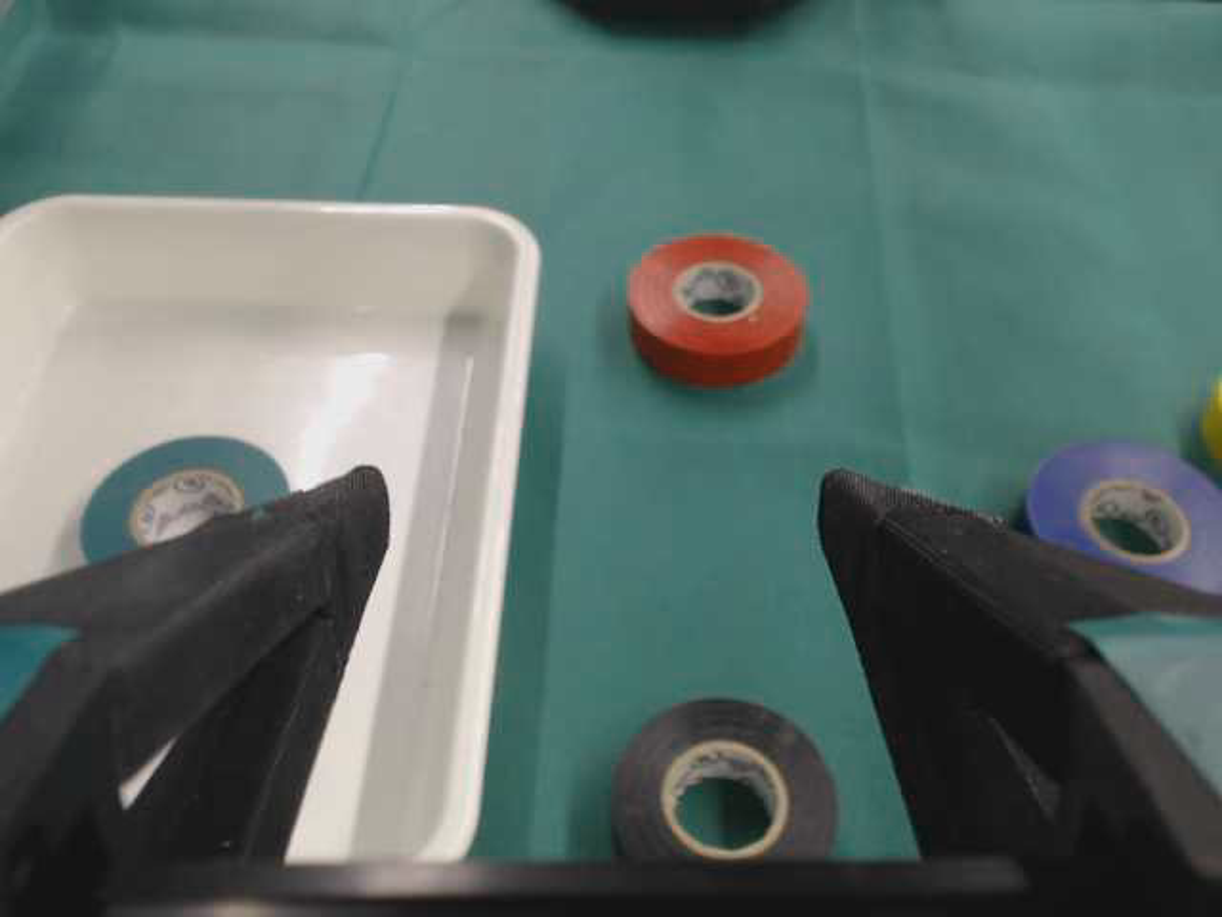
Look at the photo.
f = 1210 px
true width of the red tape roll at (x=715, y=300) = 0.071 m
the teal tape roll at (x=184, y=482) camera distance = 0.435 m
